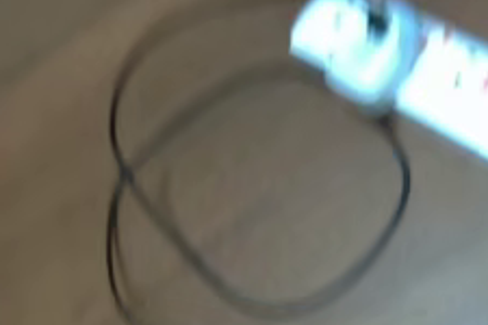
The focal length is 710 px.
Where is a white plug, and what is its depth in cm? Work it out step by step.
Pixel: (402, 63)
Endpoints: (403, 113), (448, 26)
Span in pixels = √((448 − 403)² + (113 − 26)²) = 98 px
Actual span ≈ 7.2 cm
Depth = focal length × actual span / span in pixels = 710 × 7.2 / 98 = 52.2 cm
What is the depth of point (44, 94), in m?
0.66
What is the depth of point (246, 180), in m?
0.56
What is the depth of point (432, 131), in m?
0.52
